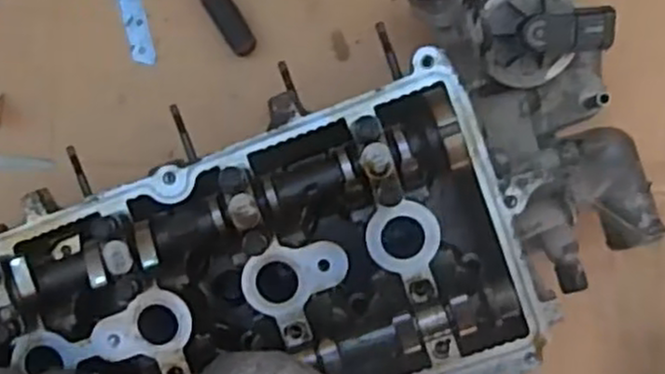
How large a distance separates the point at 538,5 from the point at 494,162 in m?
0.09

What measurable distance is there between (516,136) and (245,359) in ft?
0.71

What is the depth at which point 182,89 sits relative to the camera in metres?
0.56

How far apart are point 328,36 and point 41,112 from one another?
0.22 metres

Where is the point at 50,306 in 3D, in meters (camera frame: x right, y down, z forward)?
(-0.173, 0.073, 0.431)

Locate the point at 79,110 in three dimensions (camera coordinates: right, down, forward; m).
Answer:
(-0.193, -0.057, 0.553)

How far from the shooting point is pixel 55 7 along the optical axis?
1.806 feet

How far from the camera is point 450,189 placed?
0.48m

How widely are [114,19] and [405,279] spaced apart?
11.86 inches

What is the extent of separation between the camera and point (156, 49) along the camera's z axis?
555 mm

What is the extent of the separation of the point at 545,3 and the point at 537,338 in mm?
187

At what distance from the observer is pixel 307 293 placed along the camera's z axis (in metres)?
0.42

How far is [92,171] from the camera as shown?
0.56m

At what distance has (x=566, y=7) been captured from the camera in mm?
437

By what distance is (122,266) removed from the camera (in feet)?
1.31

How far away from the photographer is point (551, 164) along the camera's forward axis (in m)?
0.47

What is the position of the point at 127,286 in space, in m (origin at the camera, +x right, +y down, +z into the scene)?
(-0.113, 0.055, 0.392)

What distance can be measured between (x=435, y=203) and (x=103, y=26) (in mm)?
279
